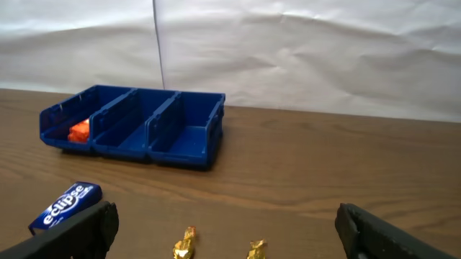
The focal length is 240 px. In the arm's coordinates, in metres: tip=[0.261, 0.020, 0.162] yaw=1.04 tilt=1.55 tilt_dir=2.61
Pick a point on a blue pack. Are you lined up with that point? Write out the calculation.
Blue pack: at (65, 205)
Where the gripper would land if lowered vertically: below the image
Offset right in the image ≈ -0.200 m
Offset up in the image ≈ 0.128 m
Image right, in the arm's axes = (cos(yaw), sin(yaw)) = (cos(1.04), sin(1.04)) = (0.506, 0.862)
Image up, in the arm's axes = (-sin(yaw), cos(yaw)) = (-0.862, 0.506)
Move = offset right × image right + offset up × image up = -0.200 × (0.506, 0.862) + 0.128 × (-0.862, 0.506) = (-0.212, -0.108) m
New position = tip + move = (0.261, 0.020) + (-0.212, -0.108) = (0.049, -0.088) m
Distance to move = √((-0.212)² + (-0.108)²) = 0.238 m
Lined up (within 0.02 m)? 0.238 ≥ 0.02, so no
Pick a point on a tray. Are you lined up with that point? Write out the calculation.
Tray: at (180, 155)
Where the gripper would land if lowered vertically: below the image
Offset right in the image ≈ -0.081 m
Offset up in the image ≈ 0.234 m
Image right, in the arm's axes = (cos(yaw), sin(yaw)) = (cos(1.04), sin(1.04)) = (0.506, 0.862)
Image up, in the arm's axes = (-sin(yaw), cos(yaw)) = (-0.862, 0.506)
Move = offset right × image right + offset up × image up = -0.081 × (0.506, 0.862) + 0.234 × (-0.862, 0.506) = (-0.243, 0.049) m
New position = tip + move = (0.261, 0.020) + (-0.243, 0.049) = (0.018, 0.069) m
Distance to move = √((-0.243)² + 0.049²) = 0.248 m
Lined up (within 0.02 m)? 0.248 ≥ 0.02, so no
